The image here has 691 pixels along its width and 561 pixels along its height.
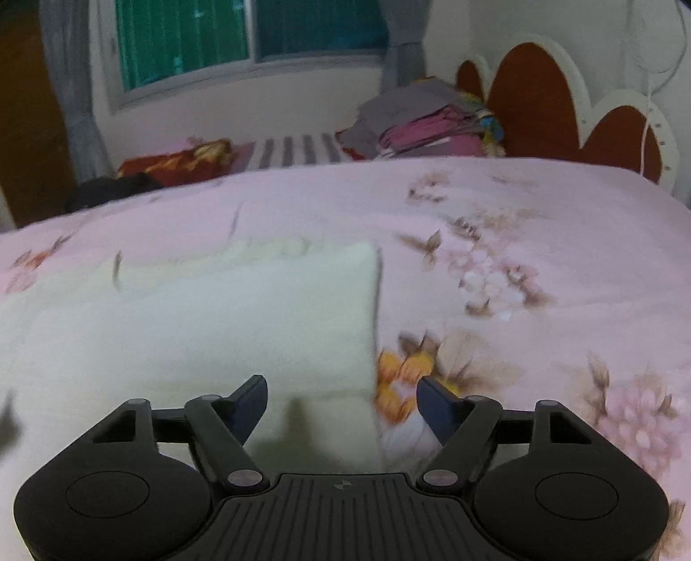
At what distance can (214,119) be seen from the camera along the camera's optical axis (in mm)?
1560

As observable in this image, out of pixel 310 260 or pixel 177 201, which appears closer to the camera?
pixel 310 260

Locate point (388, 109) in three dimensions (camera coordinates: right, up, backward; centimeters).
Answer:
(18.8, 76.1, -133.1)

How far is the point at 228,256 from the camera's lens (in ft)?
0.96

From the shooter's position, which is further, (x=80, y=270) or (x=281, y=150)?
(x=281, y=150)

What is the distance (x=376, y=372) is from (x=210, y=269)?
0.18m

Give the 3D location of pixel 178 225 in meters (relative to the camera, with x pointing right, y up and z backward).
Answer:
(-0.196, 0.067, -0.354)

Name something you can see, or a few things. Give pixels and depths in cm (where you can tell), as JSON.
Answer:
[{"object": "window", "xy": [249, 29]}, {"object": "pale cream garment", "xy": [218, 318], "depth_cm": 22.9}, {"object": "pink floral bedspread", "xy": [543, 243], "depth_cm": 30.8}, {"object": "striped cloth", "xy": [294, 149], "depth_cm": 145.0}, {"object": "red-and-white headboard", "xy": [539, 100], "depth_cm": 96.3}]

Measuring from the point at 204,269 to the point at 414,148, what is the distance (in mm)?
1077

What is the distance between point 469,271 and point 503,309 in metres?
0.05

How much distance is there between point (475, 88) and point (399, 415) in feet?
5.61

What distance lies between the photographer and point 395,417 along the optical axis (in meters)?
0.17

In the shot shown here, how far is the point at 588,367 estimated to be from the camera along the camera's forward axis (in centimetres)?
18.4

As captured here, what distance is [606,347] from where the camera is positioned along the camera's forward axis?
195 millimetres

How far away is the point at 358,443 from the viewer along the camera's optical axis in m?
0.16

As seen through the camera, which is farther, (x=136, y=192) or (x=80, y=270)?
(x=136, y=192)

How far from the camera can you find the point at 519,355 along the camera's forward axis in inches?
8.03

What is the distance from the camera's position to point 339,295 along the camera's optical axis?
245 mm
